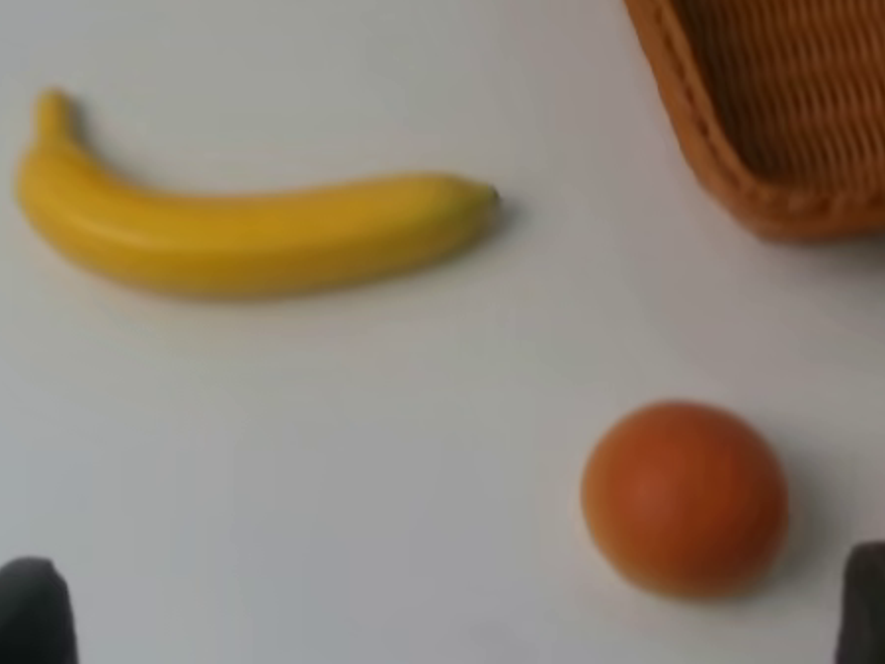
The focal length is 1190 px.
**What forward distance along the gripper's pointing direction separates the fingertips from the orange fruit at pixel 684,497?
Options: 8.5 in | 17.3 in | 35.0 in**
8.5 in

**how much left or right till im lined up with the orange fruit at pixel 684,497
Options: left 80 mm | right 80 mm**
right 80 mm

